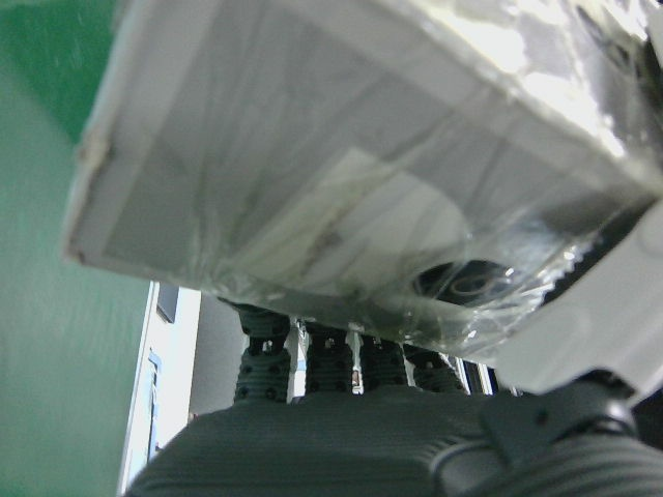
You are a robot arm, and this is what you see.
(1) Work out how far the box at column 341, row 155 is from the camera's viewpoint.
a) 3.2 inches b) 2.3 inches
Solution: a) 3.2 inches
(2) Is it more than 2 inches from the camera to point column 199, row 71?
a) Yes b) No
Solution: a) Yes
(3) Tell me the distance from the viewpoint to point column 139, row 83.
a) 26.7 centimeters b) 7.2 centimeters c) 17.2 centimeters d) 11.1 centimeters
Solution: b) 7.2 centimeters
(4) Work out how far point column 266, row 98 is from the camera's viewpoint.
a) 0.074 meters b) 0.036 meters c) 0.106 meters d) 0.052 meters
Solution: a) 0.074 meters
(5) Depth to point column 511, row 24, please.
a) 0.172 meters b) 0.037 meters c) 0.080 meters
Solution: c) 0.080 meters
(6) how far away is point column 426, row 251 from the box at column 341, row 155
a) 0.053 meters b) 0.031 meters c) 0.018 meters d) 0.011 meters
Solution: b) 0.031 meters
